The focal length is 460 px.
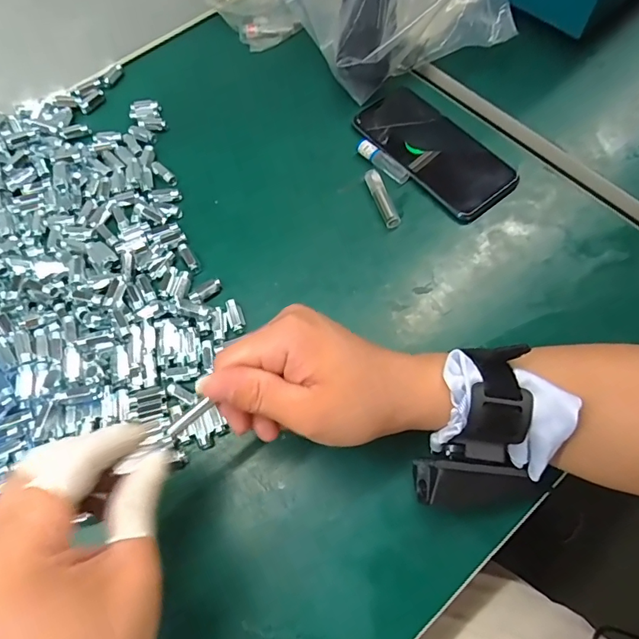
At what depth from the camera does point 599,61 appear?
0.48 m

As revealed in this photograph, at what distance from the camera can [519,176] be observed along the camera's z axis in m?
0.41

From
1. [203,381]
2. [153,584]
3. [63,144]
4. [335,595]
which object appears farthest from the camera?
[63,144]

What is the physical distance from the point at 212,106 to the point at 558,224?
0.35 meters

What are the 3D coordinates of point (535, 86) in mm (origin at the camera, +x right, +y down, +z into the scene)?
(238, -257, 504)

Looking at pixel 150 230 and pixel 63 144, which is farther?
pixel 63 144

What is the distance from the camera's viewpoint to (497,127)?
0.45 m

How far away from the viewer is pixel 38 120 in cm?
45.6

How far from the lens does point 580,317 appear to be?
0.36m

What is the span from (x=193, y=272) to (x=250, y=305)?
0.06 m

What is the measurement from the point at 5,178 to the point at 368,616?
464 mm

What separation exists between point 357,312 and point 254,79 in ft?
0.93

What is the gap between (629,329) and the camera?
360mm

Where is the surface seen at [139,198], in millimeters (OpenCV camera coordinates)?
(-162, -109, 415)

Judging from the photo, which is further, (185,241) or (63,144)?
(63,144)

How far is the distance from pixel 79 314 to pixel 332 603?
0.898ft

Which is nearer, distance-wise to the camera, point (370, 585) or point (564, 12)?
point (370, 585)

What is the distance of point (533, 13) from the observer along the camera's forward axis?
0.49 m

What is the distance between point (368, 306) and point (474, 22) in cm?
29.8

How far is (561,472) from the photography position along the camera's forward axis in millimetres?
300

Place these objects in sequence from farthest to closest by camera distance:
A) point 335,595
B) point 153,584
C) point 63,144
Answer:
1. point 63,144
2. point 335,595
3. point 153,584

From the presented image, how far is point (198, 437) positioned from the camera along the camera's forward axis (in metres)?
0.33

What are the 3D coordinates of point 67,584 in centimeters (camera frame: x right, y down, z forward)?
(-10.3, 10.9, 19.2)
